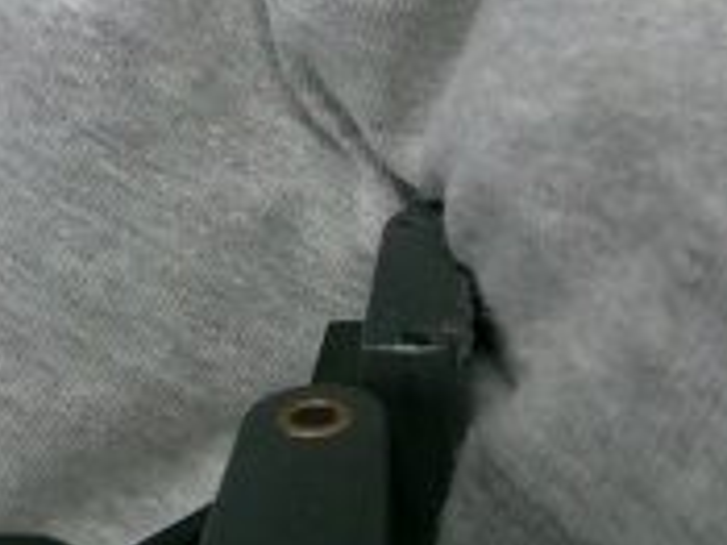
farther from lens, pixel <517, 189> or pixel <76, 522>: pixel <76, 522>
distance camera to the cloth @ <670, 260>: 6.7 cm
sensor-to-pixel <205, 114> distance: 12.6 cm
